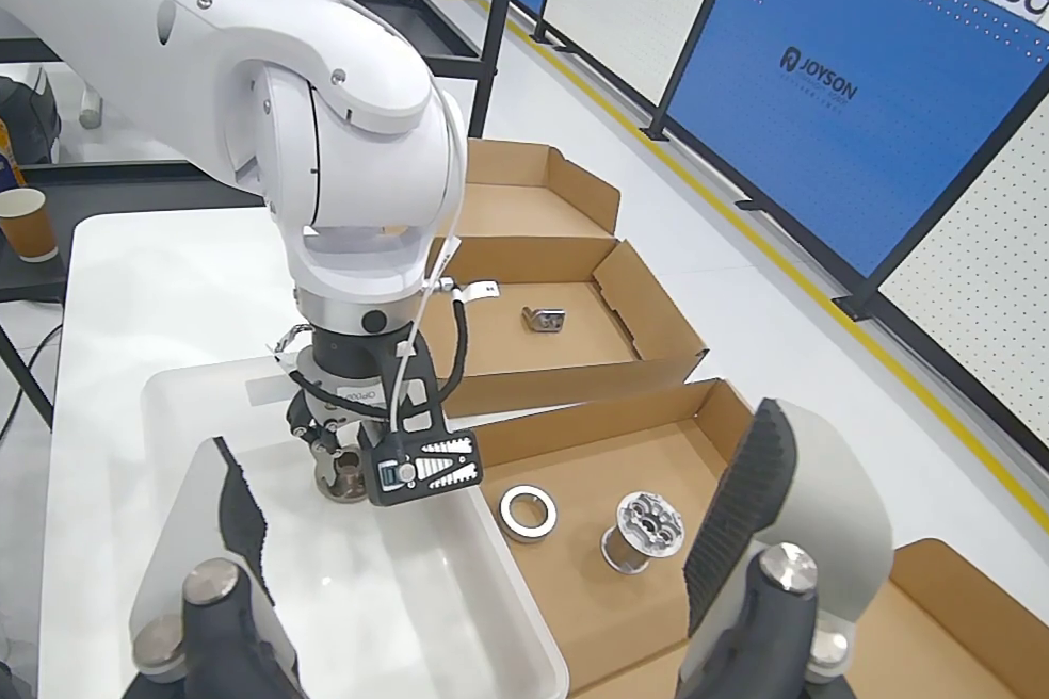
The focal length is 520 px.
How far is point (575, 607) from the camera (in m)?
0.391
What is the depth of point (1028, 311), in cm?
93.1
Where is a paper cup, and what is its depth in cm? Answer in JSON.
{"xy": [18, 210], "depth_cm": 58.2}
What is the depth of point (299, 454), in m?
0.424
